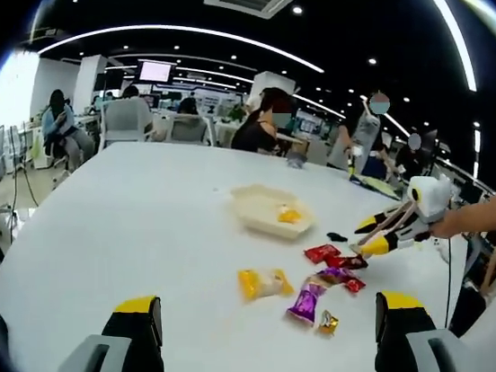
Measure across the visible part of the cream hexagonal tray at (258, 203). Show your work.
Real size ≈ 19.5 cm
Edges: (234, 201), (314, 222)
Apparent size = √((314 - 234)² + (222 - 201)²) = 83 px
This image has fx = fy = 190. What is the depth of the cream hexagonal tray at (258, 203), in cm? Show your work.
Distance from the camera = focal length · real size / apparent size = 190 · 19.5 / 83 = 44.6 cm
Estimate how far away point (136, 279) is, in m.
0.197
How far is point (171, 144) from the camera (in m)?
0.871
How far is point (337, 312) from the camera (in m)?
0.236
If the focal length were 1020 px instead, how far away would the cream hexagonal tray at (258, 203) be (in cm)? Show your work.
Distance from the camera = focal length · real size / apparent size = 1020 · 19.5 / 83 = 239.6 cm
